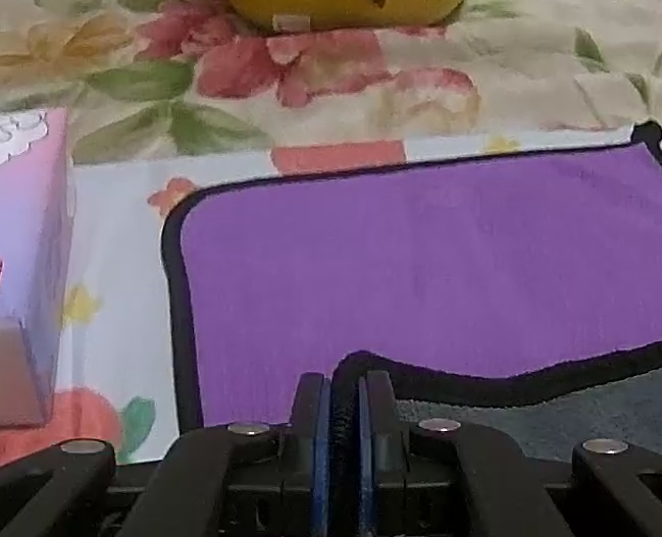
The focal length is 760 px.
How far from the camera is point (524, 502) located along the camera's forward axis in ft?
0.27

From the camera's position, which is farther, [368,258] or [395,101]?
[395,101]

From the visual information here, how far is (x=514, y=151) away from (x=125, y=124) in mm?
251

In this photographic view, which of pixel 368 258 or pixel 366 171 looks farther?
pixel 366 171

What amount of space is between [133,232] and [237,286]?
0.07 metres

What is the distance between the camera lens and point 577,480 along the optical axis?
90 millimetres

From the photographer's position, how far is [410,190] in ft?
1.28

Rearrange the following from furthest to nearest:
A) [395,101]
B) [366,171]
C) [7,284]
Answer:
1. [395,101]
2. [366,171]
3. [7,284]

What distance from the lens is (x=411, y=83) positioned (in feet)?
1.77

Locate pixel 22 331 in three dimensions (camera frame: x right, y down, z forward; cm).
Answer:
(-10.3, 2.2, 23.9)

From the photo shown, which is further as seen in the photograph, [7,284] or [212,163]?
[212,163]

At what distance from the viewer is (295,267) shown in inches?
13.34

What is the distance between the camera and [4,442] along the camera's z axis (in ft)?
0.85

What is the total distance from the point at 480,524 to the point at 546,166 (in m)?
0.36

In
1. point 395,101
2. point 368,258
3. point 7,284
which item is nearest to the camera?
point 7,284

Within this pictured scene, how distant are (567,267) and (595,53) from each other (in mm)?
325

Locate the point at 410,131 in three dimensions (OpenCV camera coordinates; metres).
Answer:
(0.051, -0.088, 0.484)

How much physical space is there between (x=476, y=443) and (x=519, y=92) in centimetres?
47.5

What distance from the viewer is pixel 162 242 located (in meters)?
0.35

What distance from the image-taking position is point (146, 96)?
51.2cm

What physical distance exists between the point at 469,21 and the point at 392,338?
1.342 feet

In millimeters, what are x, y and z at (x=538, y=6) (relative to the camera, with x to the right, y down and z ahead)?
(194, -245, 665)

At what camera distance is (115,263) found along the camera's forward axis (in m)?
0.34
